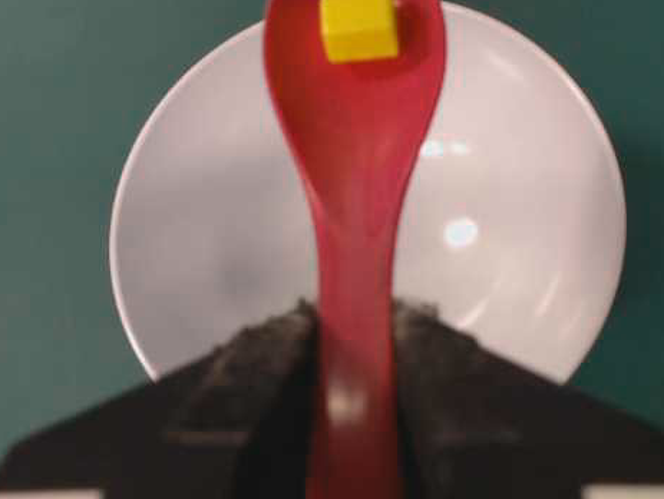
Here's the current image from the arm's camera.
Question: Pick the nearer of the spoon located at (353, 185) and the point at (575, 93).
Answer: spoon located at (353, 185)

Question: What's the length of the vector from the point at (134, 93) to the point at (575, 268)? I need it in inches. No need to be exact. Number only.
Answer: 8

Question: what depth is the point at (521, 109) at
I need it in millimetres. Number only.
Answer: 308

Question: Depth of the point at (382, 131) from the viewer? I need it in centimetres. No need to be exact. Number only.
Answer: 17

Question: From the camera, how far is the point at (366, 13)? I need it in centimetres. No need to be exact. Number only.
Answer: 16

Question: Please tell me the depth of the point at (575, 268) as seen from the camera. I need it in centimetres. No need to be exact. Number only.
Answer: 27

